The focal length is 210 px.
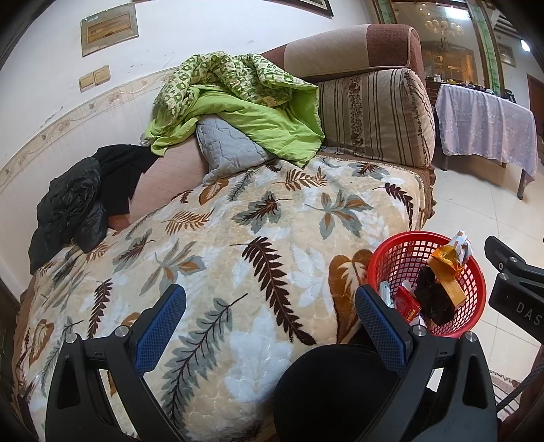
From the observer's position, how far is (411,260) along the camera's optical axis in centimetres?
32.5

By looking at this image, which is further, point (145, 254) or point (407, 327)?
point (145, 254)

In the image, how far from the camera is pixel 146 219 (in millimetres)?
634

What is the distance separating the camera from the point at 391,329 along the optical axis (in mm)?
69

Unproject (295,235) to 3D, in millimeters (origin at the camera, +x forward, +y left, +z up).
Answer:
(387, -46, -17)

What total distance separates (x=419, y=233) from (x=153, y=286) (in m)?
0.506

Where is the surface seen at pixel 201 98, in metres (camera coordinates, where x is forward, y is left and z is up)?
(0.753, 0.305, 0.560)

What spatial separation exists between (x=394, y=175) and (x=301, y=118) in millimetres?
492

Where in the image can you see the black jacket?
(71, 210)

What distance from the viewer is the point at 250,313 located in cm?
27.0

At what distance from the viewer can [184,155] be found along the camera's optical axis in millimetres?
772

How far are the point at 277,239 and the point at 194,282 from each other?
0.172 meters

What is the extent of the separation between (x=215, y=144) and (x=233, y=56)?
0.501 m

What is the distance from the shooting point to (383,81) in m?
0.489

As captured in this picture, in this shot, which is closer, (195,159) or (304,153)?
(304,153)

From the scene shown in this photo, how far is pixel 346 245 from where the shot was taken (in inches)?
13.53

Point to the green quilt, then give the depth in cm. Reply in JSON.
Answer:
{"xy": [238, 112], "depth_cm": 73.2}

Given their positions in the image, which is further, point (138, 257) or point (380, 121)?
point (380, 121)

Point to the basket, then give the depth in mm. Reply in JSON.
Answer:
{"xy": [425, 282], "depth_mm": 268}

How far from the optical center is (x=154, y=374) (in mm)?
196
